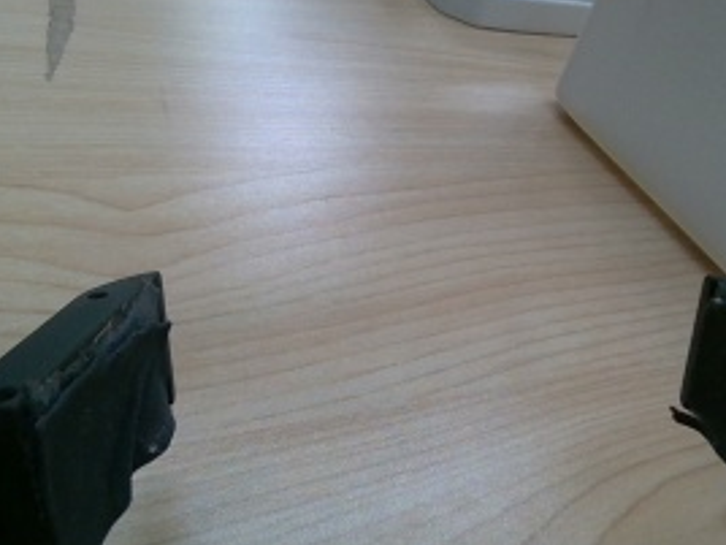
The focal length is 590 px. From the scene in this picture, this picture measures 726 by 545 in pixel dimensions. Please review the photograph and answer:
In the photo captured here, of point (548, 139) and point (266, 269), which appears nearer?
point (266, 269)

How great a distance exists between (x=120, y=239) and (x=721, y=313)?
13.0 cm

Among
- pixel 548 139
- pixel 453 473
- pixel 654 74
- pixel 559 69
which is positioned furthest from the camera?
pixel 559 69

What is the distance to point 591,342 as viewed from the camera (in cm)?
16.0

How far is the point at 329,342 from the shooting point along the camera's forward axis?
0.140 metres

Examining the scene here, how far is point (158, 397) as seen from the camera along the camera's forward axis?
8.4cm

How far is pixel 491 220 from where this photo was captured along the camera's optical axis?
0.623 feet

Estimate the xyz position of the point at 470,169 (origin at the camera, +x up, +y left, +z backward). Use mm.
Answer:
(36, -38, -209)

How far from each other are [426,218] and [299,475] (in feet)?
0.309

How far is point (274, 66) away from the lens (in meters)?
0.229

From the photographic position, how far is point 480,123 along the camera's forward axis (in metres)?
0.234

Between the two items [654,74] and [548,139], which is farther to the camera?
[548,139]

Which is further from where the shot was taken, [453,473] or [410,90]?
[410,90]

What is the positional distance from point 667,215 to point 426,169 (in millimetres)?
93

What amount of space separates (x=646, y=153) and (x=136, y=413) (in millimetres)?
201

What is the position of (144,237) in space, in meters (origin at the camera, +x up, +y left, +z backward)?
(0.009, 0.056, -0.151)

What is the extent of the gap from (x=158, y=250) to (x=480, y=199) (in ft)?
0.343

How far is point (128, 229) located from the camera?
5.97 inches

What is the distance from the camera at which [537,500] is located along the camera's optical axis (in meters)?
0.123

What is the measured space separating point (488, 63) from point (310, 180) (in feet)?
0.453

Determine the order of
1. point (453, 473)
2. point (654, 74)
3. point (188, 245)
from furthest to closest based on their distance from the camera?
point (654, 74) > point (188, 245) > point (453, 473)

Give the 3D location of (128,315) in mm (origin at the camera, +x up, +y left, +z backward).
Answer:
(-6, 31, -77)

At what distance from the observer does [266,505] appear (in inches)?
4.31
